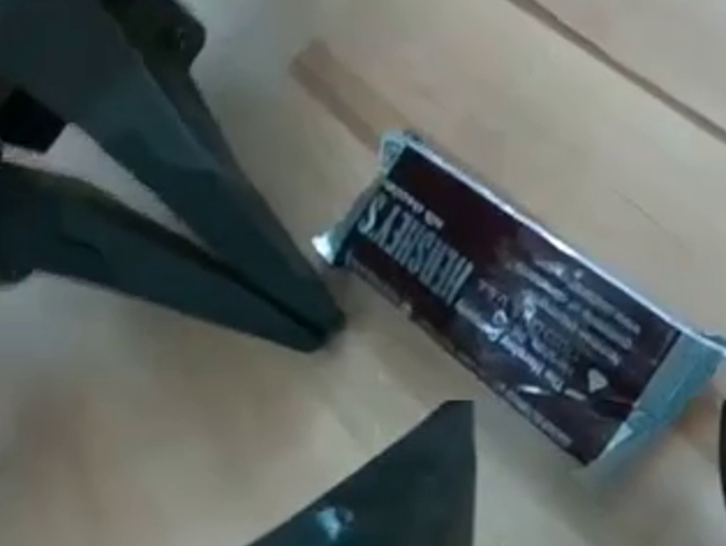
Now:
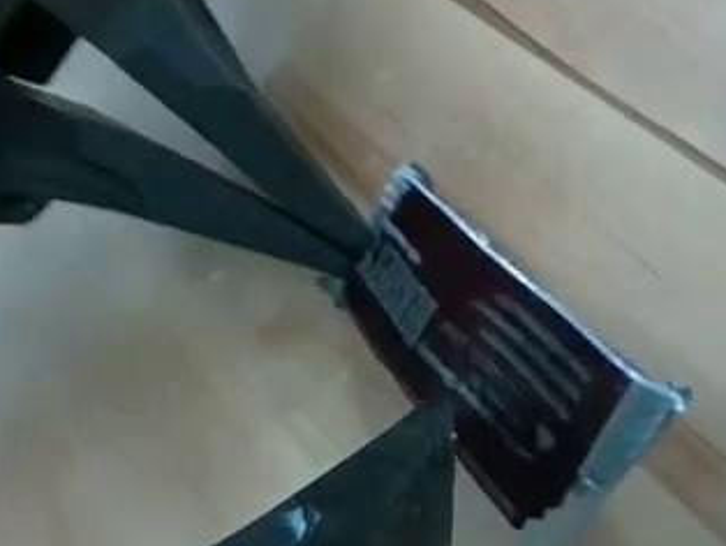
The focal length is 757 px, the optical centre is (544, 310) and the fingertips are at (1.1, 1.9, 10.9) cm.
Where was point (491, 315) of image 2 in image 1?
[529, 276]
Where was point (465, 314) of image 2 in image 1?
[503, 275]
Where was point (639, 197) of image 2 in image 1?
[663, 169]
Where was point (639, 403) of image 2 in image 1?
[687, 351]
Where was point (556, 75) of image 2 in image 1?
[581, 53]
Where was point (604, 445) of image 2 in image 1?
[656, 387]
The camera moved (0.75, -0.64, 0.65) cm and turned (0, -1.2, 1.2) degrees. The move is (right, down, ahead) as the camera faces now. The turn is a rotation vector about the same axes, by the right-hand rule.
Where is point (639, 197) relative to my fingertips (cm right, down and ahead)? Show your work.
Same point in image 1: (663, 169)
Lens distortion: small
Corrected for the turn = (663, 169) rotated by (0, 1.2, -1.2) degrees = (676, 166)
Shift in x = 676 - 639 = 37 px
Pixels from centre = 676 - 544 = 132 px
Depth = (focal length · move right - pixels from centre · move ahead) / shift = (757 · 0.75 - 132 · 0.65) / 37 = (567.75 - 85.8) / 37 = 481.95 / 37 = 13.0 cm
Right of the camera = (x - centre x) · depth / focal length = (639 - 544) · 13.0 / 757 = 1.6 cm
Down from the camera = (y - centre y) · depth / focal length = (197 - 310) · 13.0 / 757 = -1.9 cm
Offset = (right, down, depth) - fingertips = (1.6, -1.9, 13.0) - (1.1, 1.9, 10.9) = (0.5, -3.8, 2.1) cm
Between the fingers? no
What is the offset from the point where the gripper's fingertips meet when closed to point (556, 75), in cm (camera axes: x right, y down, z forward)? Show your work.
Same point in image 1: (581, 53)
Lens distortion: small
Corrected for the turn = (581, 53) rotated by (0, 1.2, -1.2) degrees = (592, 52)
Shift in x = 592 - 556 = 36 px
Pixels from centre = 592 - 544 = 48 px
Depth = (focal length · move right - pixels from centre · move ahead) / shift = (757 · 0.75 - 48 · 0.65) / 36 = (567.75 - 31.2) / 36 = 536.55 / 36 = 14.9 cm
Right of the camera = (x - centre x) · depth / focal length = (556 - 544) · 14.9 / 757 = 0.2 cm
Down from the camera = (y - centre y) · depth / focal length = (75 - 310) · 14.9 / 757 = -4.6 cm
Offset = (right, down, depth) - fingertips = (0.2, -4.6, 14.9) - (1.1, 1.9, 10.9) = (-0.9, -6.5, 4.0) cm
Between the fingers? no
